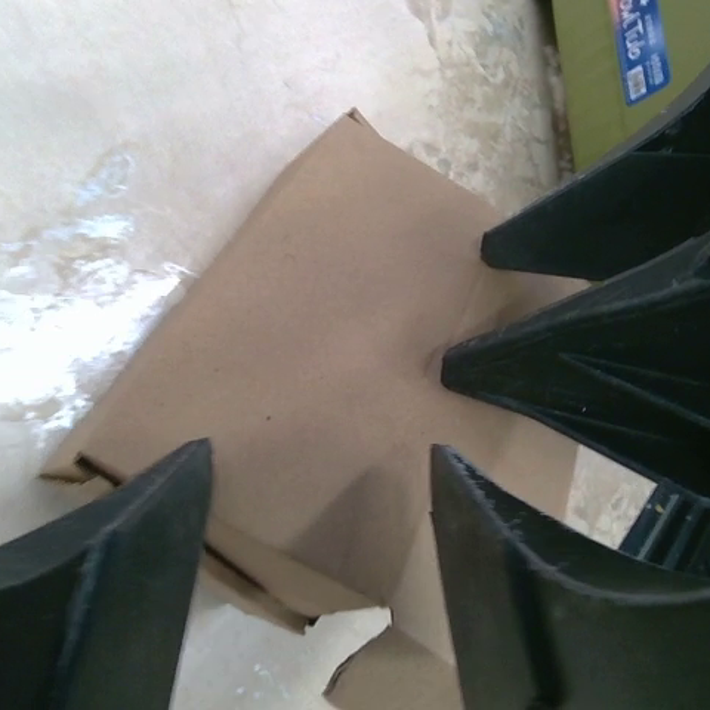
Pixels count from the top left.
finger-to-box at (298, 355) gap (mm): 42
